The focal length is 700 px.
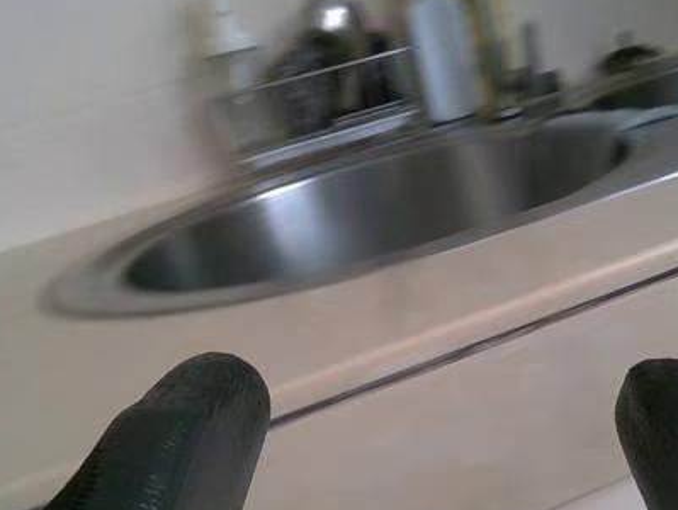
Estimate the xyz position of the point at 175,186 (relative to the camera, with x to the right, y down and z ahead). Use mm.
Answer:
(-176, -73, 770)

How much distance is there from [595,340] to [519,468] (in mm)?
52

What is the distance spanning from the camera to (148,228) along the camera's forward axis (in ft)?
2.078

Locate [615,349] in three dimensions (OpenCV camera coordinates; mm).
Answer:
(96, 33, 230)

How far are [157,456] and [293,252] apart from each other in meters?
0.614

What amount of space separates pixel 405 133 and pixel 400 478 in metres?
0.564

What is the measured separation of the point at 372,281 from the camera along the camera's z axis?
0.956 ft

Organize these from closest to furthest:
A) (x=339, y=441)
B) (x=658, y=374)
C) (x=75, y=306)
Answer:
1. (x=658, y=374)
2. (x=339, y=441)
3. (x=75, y=306)

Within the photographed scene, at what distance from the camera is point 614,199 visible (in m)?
0.307

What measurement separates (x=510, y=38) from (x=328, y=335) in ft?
2.186

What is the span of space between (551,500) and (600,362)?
0.181ft

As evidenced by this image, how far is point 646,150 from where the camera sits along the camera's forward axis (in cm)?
42.7

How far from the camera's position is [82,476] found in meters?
0.067

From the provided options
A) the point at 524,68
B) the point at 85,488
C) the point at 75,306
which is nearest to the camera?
the point at 85,488

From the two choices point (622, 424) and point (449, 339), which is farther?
point (449, 339)

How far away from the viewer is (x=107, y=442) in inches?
2.86

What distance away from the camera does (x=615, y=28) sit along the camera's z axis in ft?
2.793

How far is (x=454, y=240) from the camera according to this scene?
31.9cm

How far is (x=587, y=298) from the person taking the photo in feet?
0.741

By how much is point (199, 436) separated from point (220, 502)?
0.010m

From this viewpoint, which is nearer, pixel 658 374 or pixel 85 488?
pixel 85 488

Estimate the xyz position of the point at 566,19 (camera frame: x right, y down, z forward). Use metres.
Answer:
(0.276, -0.285, 0.835)
